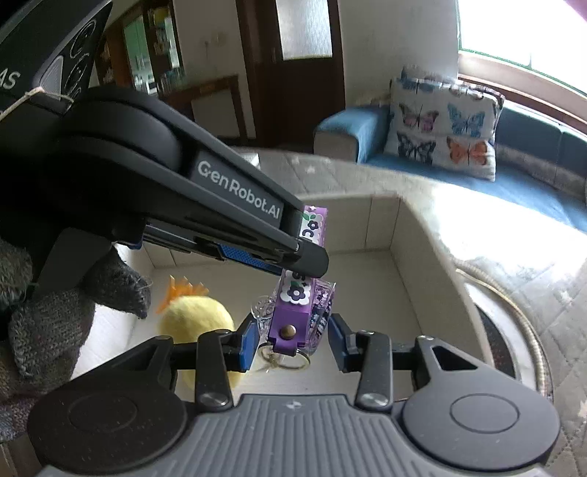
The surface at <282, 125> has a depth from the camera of 2212 millimetres.
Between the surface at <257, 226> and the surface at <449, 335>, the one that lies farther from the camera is the surface at <449, 335>.
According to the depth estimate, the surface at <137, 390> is 54 millimetres from the camera.
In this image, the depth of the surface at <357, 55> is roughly 1419 millimetres.
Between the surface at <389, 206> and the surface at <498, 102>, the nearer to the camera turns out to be the surface at <389, 206>.
